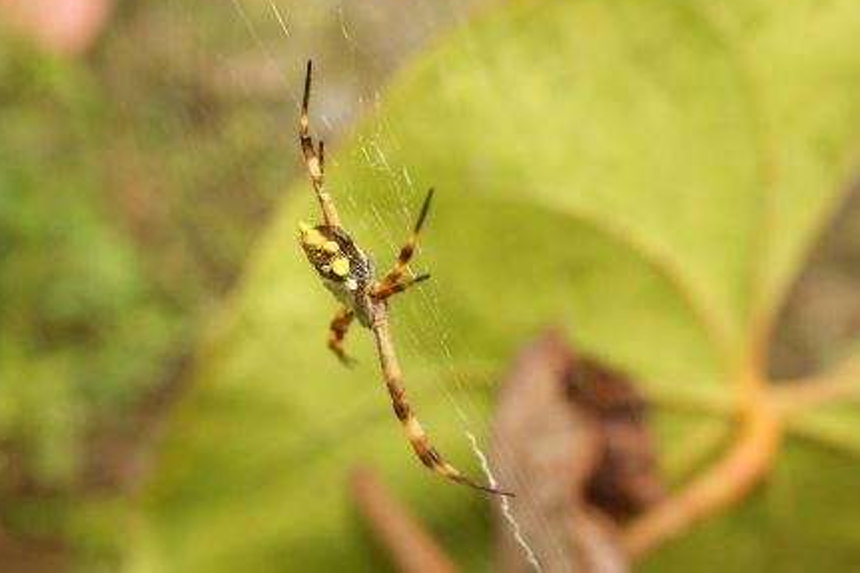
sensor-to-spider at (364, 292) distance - 0.20 m
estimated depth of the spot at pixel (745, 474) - 0.24 m
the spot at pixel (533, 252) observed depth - 0.24 m
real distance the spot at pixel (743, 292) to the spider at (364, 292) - 0.06 m
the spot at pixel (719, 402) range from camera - 0.24 m
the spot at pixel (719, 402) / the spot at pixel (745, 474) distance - 0.01 m
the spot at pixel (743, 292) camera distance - 0.24 m
